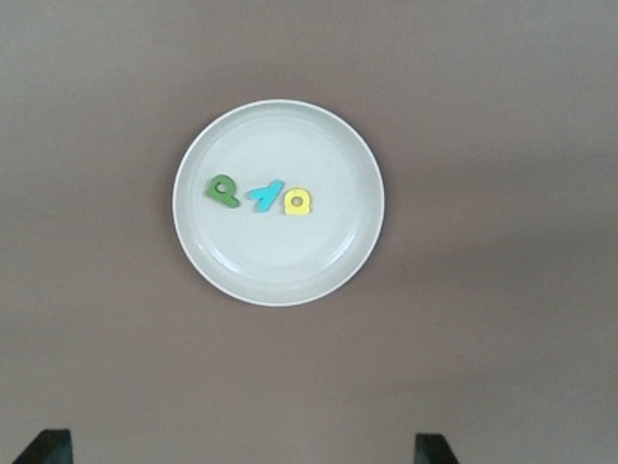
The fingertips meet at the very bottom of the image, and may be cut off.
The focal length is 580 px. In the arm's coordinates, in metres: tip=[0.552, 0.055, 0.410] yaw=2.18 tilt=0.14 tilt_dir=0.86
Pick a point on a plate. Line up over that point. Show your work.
Plate: pixel (278, 188)
Where the gripper would land: (256, 193)
Offset right in the image ≈ 0.021 m
Offset up in the image ≈ 0.004 m
Image right, in the arm's axes = (cos(yaw), sin(yaw)) = (cos(2.18), sin(2.18)) = (-0.572, 0.820)
Image up, in the arm's axes = (-sin(yaw), cos(yaw)) = (-0.820, -0.572)
Move = offset right * image right + offset up * image up = 0.021 * (-0.572, 0.820) + 0.004 * (-0.820, -0.572) = (-0.015, 0.015) m
New position = tip + move = (0.552, 0.055) + (-0.015, 0.015) = (0.537, 0.070) m
Distance to move = sqrt((-0.015)^2 + 0.015^2) = 0.021 m
Lined up already (within 0.02 m)? 0.021 >= 0.02, so no
